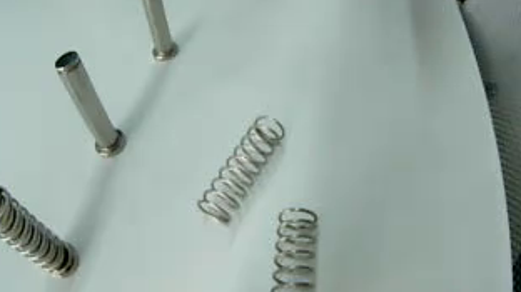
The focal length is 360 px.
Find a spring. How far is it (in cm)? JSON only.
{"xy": [293, 264], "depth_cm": 13.3}
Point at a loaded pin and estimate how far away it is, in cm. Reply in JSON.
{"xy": [25, 232], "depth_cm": 10.5}
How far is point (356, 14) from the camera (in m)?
0.237
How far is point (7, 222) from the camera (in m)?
0.095
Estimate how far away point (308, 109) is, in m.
0.182
